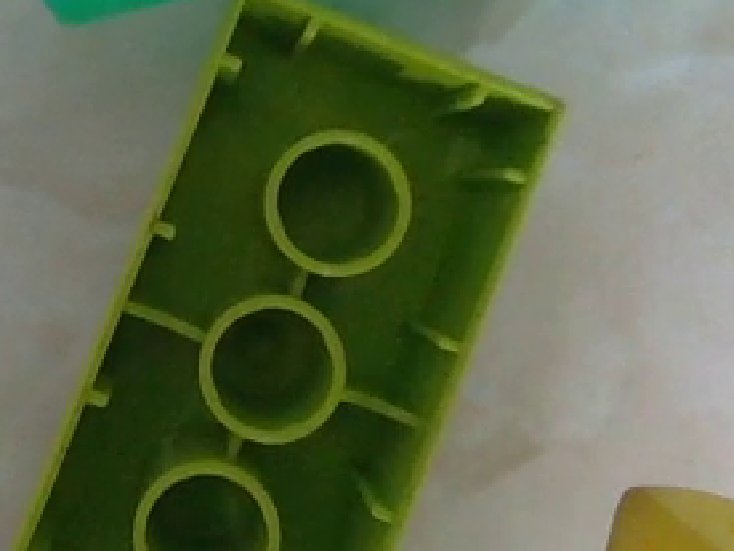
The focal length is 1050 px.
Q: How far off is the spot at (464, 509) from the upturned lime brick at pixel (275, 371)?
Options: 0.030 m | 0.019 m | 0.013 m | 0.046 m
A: 0.030 m
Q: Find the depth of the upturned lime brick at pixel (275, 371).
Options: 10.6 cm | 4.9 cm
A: 10.6 cm
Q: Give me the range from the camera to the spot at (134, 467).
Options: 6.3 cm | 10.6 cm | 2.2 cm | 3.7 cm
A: 10.6 cm
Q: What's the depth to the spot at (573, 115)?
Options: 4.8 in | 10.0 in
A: 4.8 in
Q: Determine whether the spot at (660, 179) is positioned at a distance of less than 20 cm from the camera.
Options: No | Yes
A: Yes
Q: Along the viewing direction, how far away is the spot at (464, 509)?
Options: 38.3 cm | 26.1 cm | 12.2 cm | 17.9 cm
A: 12.2 cm
